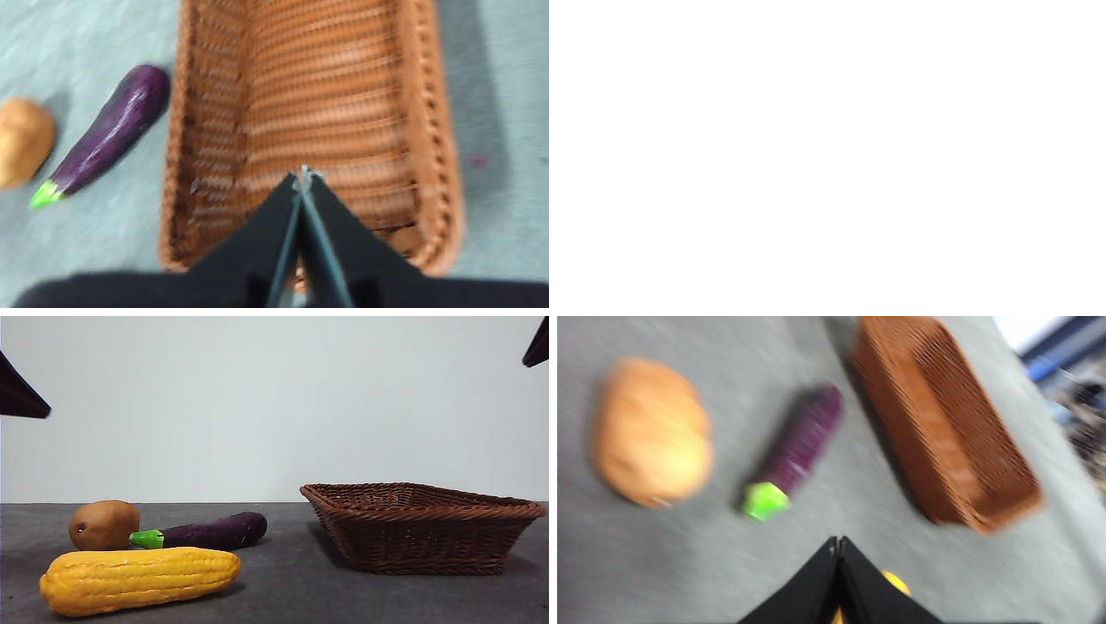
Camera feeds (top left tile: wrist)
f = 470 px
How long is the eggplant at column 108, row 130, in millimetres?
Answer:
166 mm
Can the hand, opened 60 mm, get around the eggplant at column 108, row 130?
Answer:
yes
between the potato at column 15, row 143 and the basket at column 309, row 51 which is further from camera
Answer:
the potato
